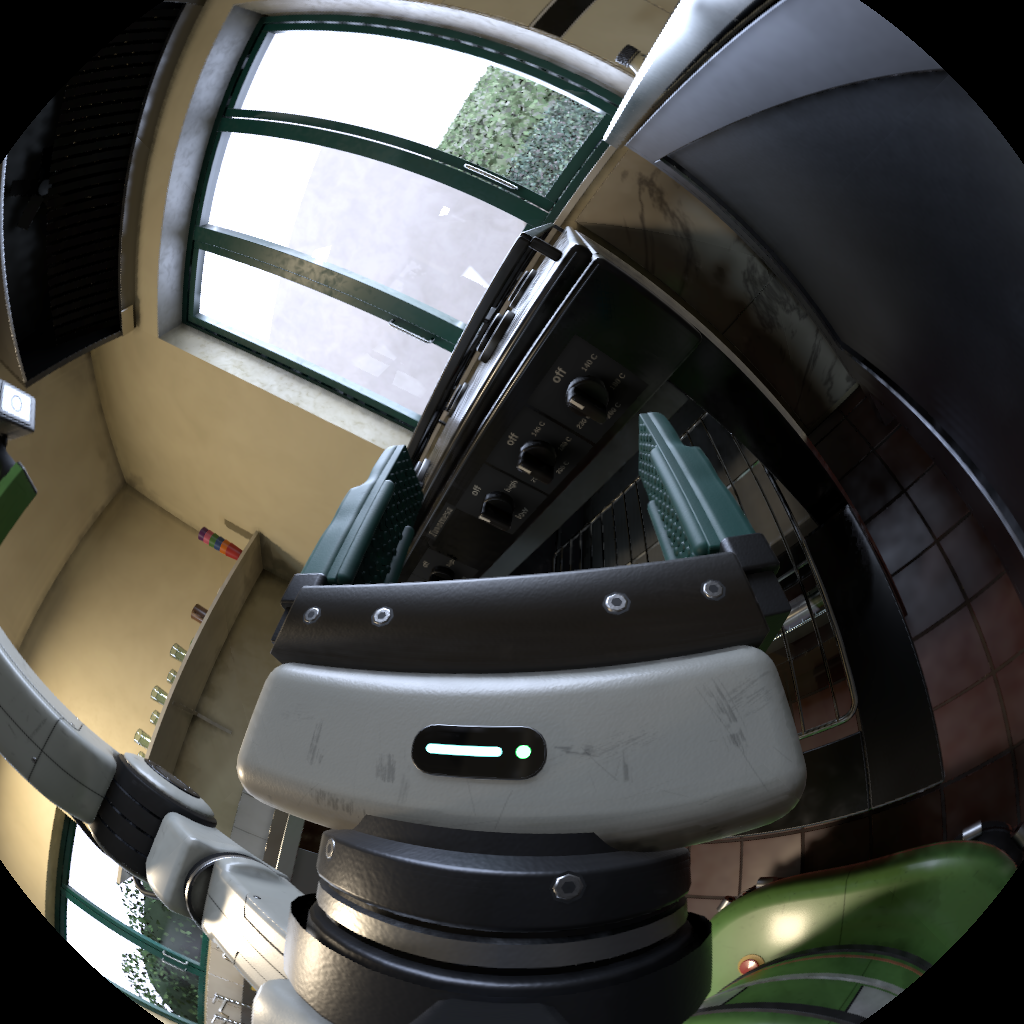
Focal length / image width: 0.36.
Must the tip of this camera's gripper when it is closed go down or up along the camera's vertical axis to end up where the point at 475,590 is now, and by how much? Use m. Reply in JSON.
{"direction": "down", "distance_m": 0.037}

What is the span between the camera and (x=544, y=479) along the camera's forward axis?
273 mm

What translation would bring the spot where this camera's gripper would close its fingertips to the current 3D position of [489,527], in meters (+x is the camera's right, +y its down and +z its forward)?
(-0.027, 0.038, 0.208)

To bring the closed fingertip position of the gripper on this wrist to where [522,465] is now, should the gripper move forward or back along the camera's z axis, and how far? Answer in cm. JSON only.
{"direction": "forward", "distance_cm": 11.5}

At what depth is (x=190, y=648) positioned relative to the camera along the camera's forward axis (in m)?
1.067

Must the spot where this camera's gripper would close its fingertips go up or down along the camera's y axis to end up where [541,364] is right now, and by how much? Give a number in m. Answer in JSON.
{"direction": "up", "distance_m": 0.076}

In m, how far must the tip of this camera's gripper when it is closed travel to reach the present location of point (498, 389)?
0.123

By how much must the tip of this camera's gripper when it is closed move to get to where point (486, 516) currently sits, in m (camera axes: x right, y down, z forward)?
(-0.026, 0.027, 0.159)

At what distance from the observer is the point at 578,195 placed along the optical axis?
0.548 metres

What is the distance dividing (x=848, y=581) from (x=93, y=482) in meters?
2.887

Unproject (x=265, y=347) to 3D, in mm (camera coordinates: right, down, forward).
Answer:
(-853, -569, 1007)

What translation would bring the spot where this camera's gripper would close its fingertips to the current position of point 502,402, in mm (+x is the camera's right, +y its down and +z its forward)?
(-12, -56, 111)

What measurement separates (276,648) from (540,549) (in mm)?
688

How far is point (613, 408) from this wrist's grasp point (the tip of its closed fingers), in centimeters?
13.1

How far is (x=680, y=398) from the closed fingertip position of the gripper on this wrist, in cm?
19.2

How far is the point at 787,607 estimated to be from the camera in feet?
0.200

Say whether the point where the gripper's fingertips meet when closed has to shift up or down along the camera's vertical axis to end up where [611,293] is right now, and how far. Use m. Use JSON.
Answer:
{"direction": "up", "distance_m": 0.110}

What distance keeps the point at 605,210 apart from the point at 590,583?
0.818m

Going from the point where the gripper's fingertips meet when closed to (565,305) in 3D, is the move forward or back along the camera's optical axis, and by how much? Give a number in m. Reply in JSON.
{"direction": "forward", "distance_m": 0.055}

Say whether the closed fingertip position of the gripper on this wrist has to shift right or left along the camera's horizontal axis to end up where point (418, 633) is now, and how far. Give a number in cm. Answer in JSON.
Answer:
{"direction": "left", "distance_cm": 2.1}
